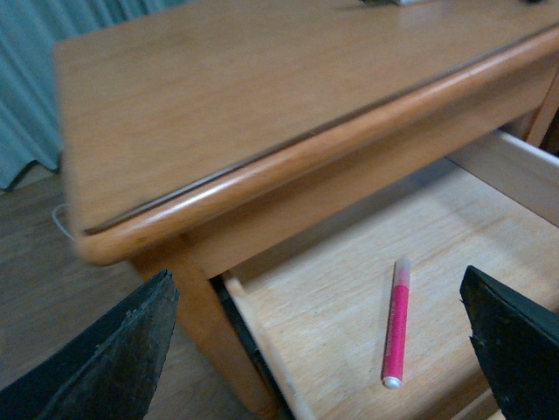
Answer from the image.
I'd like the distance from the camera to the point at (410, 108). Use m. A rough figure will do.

It's about 0.24 m away.

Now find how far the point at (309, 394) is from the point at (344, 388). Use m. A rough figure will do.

Approximately 0.03 m.

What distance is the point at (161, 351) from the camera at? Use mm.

Roughly 95 mm.

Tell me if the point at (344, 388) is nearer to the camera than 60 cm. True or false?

True.

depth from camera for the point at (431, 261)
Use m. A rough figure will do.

Roughly 0.38 m from the viewpoint.

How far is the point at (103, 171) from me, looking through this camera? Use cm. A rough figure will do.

Around 22 cm.

